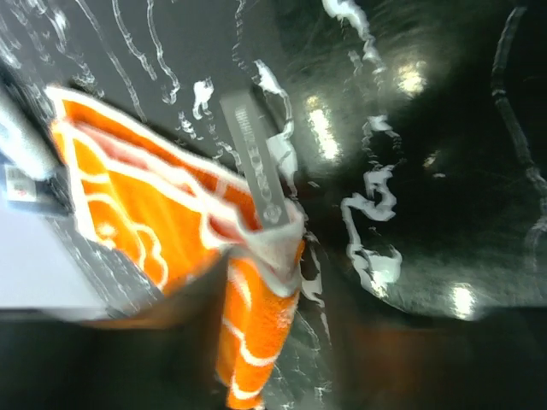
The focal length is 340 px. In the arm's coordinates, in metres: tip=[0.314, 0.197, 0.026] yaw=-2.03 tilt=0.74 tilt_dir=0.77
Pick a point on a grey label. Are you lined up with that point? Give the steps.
Grey label: pixel (248, 131)
Spot straight below the gripper: (272, 252)
Gap right in the picture ≈ -0.021 m
Gap up in the picture ≈ 0.047 m
Picture right, in the arm's axes = (cos(yaw), sin(yaw)) = (cos(-2.03), sin(-2.03)) = (-0.443, -0.896)
Picture up, in the arm's axes = (-sin(yaw), cos(yaw)) = (0.896, -0.443)
Move = gap right × picture right + gap up × picture up = -0.021 × (-0.443, -0.896) + 0.047 × (0.896, -0.443) = (0.051, -0.002) m
Goal = tip + move = (0.314, 0.197) + (0.051, -0.002) = (0.365, 0.195) m
Distance to move = √(0.051² + (-0.002)²) = 0.051 m
Lined up (within 0.02 m)? 0.051 ≥ 0.02, so no
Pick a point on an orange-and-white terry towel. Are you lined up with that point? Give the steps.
Orange-and-white terry towel: pixel (152, 201)
Spot straight below the gripper: (272, 252)
Gap right in the picture ≈ -0.097 m
Gap up in the picture ≈ -0.016 m, ignoring height (the point only appears above the landing spot because of the viewpoint)
Picture right, in the arm's axes = (cos(yaw), sin(yaw)) = (cos(-2.03), sin(-2.03)) = (-0.443, -0.896)
Picture up, in the arm's axes = (-sin(yaw), cos(yaw)) = (0.896, -0.443)
Move = gap right × picture right + gap up × picture up = -0.097 × (-0.443, -0.896) + (-0.016) × (0.896, -0.443) = (0.029, 0.094) m
Goal = tip + move = (0.314, 0.197) + (0.029, 0.094) = (0.343, 0.291) m
Distance to move = √(0.029² + 0.094²) = 0.098 m
Lined up (within 0.02 m)? 0.098 ≥ 0.02, so no
